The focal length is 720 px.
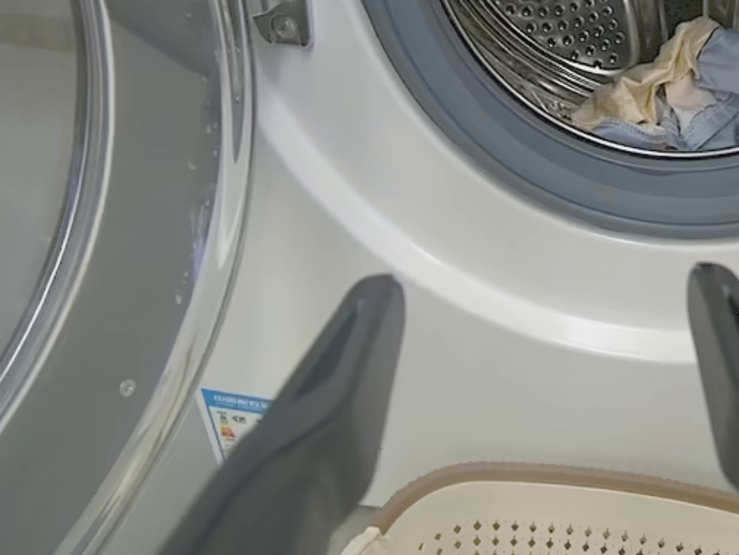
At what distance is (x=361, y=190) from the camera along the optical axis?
0.41 meters

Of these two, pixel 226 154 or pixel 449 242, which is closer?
pixel 226 154

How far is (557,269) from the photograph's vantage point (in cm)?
41.1

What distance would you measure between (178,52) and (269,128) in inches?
6.68

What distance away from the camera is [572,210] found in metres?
0.38

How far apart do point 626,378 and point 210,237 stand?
28.8cm

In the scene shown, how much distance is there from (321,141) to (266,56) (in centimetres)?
5.2

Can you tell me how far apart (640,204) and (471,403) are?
0.575 ft

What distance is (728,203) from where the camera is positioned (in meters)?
0.35

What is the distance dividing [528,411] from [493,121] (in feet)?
0.65

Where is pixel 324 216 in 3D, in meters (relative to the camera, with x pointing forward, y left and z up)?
(0.407, 0.023, 0.033)

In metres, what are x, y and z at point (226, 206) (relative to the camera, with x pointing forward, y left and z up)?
(0.229, 0.041, 0.021)

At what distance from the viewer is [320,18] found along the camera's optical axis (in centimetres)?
35.4

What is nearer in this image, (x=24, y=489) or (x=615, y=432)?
(x=24, y=489)

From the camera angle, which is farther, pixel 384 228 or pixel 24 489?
pixel 384 228

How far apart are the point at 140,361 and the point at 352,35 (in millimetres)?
190

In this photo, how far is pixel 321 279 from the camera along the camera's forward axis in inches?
17.18

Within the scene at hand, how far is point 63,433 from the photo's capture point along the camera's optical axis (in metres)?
0.24

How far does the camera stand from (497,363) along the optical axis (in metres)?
0.45

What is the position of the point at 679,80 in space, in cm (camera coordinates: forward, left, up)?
(45.3, -20.9, 13.3)

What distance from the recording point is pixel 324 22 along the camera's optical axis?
13.94 inches
